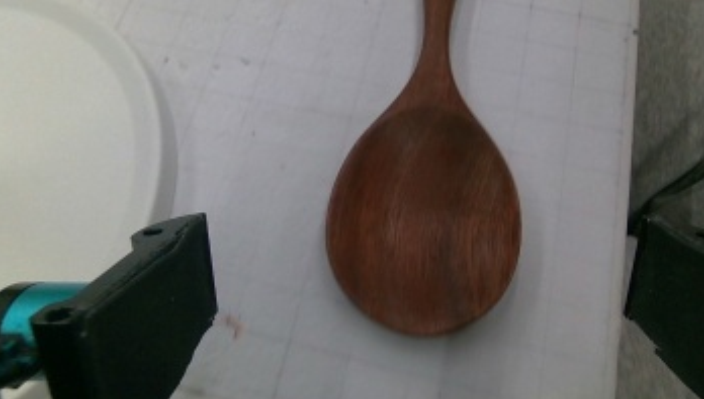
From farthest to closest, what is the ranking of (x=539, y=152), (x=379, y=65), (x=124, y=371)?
(x=379, y=65), (x=539, y=152), (x=124, y=371)

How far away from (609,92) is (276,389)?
0.19m

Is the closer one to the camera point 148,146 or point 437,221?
point 437,221

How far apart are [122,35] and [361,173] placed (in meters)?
0.14

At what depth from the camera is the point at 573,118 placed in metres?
0.19

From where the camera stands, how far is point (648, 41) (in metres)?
0.29

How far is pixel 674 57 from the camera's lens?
0.941ft

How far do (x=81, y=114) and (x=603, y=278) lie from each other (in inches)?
8.89

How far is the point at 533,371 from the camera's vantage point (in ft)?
0.50

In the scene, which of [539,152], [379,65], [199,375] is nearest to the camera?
[199,375]

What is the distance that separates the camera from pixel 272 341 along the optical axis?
16.4cm

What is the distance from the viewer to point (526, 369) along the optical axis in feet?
0.51

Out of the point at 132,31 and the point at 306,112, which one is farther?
the point at 132,31

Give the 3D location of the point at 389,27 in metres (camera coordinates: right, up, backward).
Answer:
(0.018, 0.083, -0.211)

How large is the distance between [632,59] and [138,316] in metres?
0.22

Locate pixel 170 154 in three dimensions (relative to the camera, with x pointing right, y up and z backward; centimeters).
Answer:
(-7.6, 1.9, -19.0)

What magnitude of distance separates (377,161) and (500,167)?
0.05 m

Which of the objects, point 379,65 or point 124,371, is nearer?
point 124,371

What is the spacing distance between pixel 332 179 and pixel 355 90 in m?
0.04

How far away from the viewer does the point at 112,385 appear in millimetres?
62

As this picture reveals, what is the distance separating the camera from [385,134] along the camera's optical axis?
176 millimetres

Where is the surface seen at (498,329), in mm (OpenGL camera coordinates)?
(55, -48, -160)

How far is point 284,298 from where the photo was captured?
0.17m
